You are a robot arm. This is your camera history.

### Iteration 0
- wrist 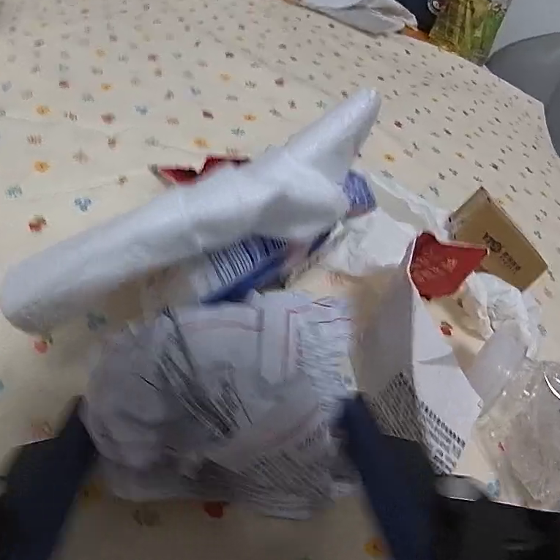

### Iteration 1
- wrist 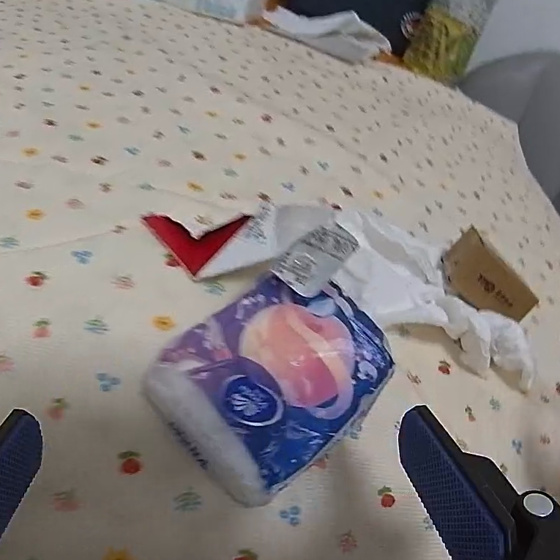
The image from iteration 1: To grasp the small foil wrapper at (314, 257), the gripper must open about 2 centimetres.
